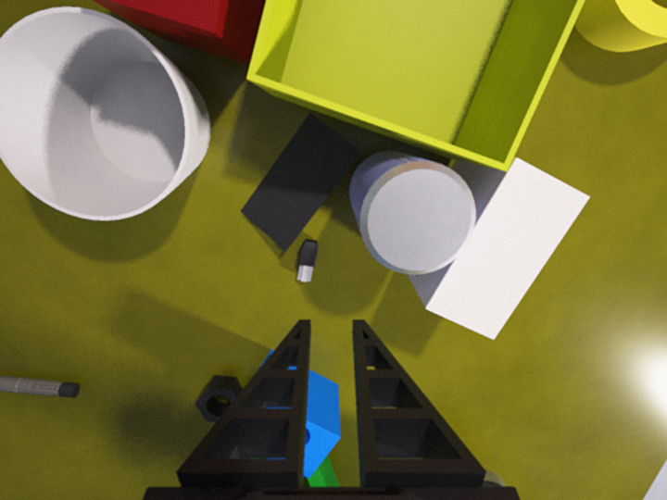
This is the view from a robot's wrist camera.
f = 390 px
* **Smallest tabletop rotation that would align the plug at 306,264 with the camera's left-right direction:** 79 deg
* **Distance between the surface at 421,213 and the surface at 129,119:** 9.7 inches
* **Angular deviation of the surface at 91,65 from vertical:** 9 deg
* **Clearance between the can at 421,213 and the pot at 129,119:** 4.3 inches
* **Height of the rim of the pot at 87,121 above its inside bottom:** 3.3 inches
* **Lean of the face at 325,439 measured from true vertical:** 90 deg
